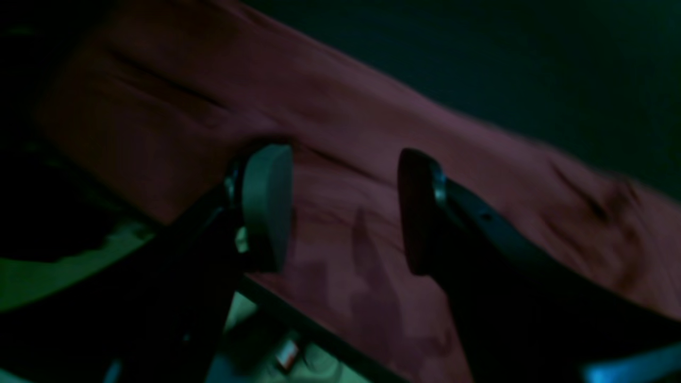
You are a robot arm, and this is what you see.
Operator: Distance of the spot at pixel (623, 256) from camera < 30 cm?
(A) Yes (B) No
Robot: A
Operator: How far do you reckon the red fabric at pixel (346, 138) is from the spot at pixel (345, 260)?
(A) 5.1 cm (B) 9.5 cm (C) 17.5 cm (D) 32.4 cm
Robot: B
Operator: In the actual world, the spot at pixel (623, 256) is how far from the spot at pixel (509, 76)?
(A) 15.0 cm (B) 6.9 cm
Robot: A
